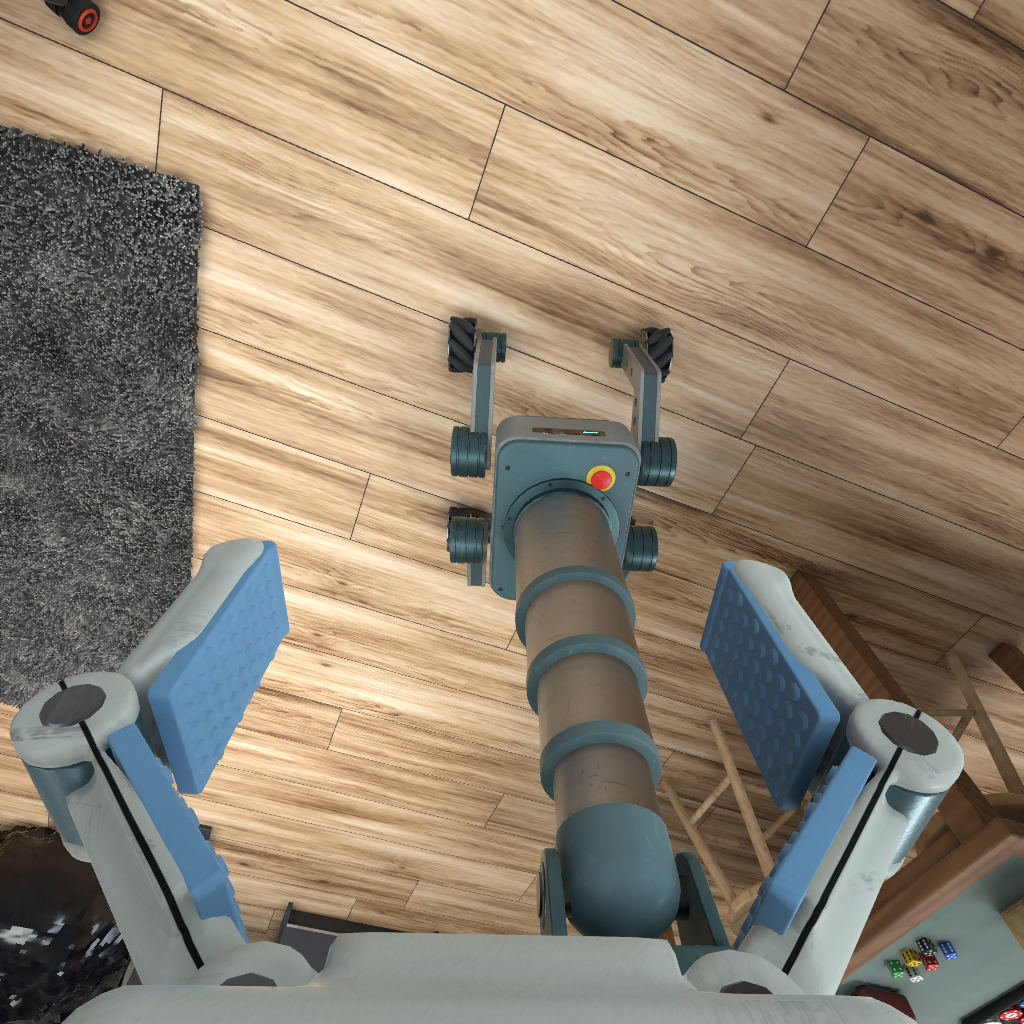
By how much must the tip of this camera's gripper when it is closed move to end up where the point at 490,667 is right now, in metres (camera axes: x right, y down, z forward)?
(-0.059, 0.429, 1.573)

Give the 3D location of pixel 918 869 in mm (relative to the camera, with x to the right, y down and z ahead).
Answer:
(695, 611, 1014)

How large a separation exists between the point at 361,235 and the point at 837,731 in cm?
125.1

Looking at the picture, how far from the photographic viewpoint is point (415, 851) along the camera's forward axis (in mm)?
2144

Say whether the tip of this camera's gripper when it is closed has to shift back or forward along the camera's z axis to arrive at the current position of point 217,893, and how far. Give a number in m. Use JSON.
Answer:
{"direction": "back", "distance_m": 0.068}

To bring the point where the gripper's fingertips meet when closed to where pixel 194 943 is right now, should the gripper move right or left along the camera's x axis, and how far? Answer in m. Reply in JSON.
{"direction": "left", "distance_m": 0.033}

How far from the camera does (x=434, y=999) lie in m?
0.047

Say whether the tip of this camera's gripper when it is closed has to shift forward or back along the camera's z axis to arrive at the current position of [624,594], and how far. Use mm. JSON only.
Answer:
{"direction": "forward", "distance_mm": 646}

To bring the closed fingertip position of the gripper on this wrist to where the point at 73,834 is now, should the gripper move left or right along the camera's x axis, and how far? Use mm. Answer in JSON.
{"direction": "left", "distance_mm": 62}

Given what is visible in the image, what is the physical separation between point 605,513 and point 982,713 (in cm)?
129.4

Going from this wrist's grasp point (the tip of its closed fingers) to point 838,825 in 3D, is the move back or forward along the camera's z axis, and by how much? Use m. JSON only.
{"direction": "back", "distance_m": 0.059}

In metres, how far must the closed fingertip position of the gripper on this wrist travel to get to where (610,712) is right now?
0.500

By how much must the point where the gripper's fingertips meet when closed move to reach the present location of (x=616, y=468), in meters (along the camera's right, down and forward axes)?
(0.172, -0.089, 0.827)

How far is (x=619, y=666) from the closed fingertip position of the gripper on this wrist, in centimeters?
55.8

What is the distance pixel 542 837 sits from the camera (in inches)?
82.88

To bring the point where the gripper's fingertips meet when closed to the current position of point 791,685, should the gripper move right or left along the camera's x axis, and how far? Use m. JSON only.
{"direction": "right", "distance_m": 0.050}

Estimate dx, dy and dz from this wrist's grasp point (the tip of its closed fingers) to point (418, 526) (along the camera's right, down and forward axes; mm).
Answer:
(-230, 18, 1342)

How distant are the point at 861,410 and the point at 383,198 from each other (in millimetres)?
1111

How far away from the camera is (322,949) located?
2198 millimetres

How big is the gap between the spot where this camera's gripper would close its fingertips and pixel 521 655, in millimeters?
1599
